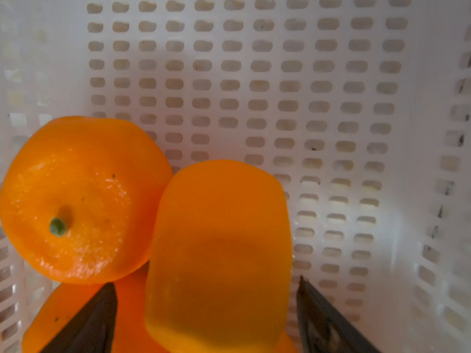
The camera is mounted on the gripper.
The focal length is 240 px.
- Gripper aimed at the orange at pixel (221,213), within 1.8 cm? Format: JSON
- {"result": false}
